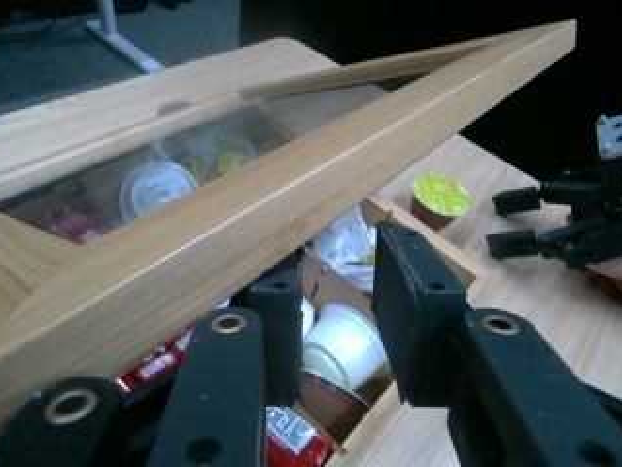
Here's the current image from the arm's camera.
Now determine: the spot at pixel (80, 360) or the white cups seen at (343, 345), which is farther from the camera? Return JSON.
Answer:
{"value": "white cups seen at (343, 345)"}
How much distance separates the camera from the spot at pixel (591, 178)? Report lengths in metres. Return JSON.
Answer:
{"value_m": 0.375}
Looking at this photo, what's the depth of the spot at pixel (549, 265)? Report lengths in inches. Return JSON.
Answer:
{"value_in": 15.4}
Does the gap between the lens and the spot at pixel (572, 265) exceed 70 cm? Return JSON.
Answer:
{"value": false}
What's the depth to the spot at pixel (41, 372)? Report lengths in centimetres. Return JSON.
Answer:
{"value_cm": 6.0}
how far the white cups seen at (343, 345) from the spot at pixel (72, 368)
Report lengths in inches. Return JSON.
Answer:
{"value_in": 7.0}
